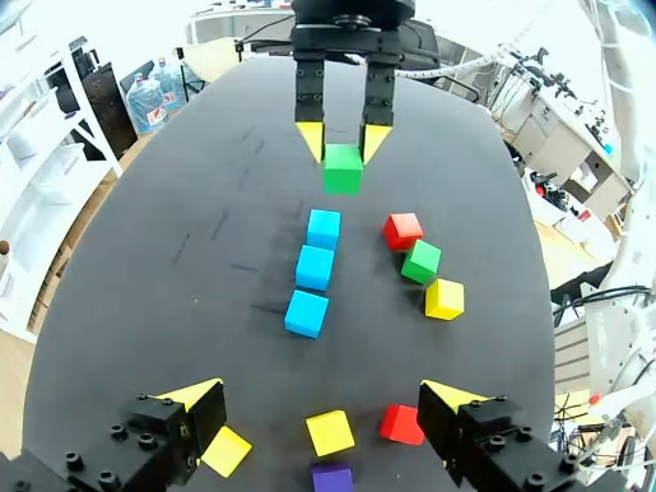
[INFO] the blue cube at pixel (x=306, y=309) distance from the purple cube at pixel (x=331, y=478): 14.3 cm
[INFO] the purple cube at pixel (x=331, y=478) distance from lens: 16.9 cm
[INFO] the blue cube at pixel (x=306, y=309) distance to camera: 22.5 cm
[INFO] the blue cube at pixel (x=306, y=309) width across: 3.0 cm
[INFO] viewer distance to the yellow cube at pixel (x=329, y=430): 18.6 cm
